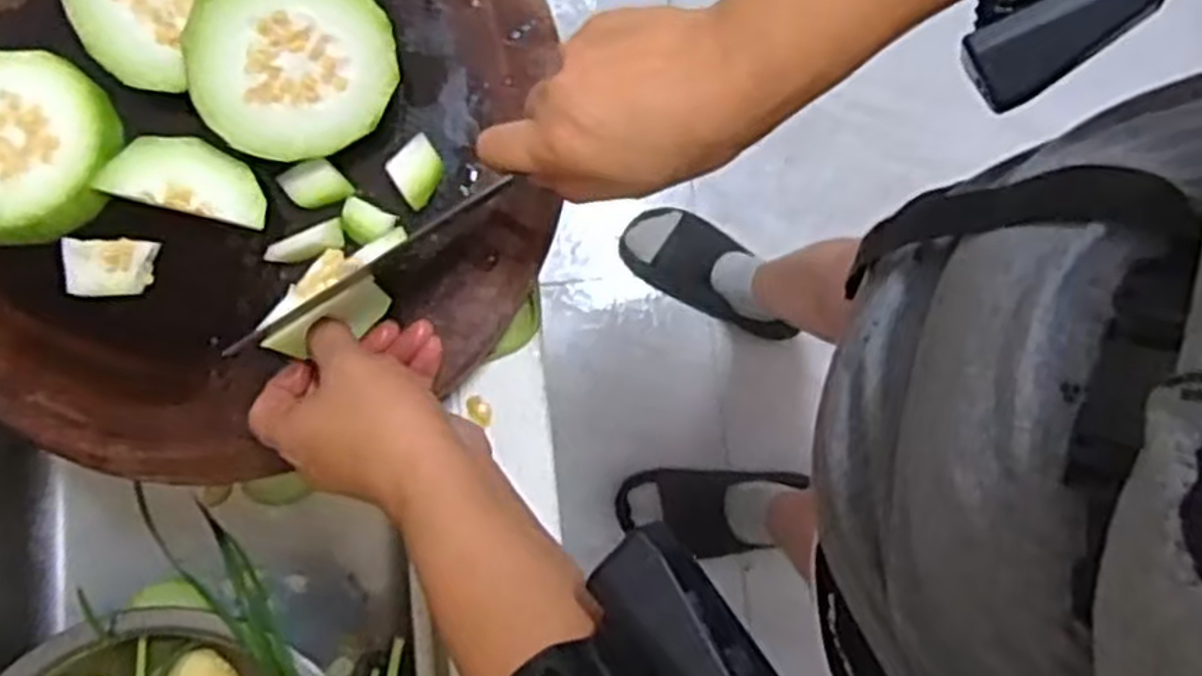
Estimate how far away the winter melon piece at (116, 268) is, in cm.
50.4
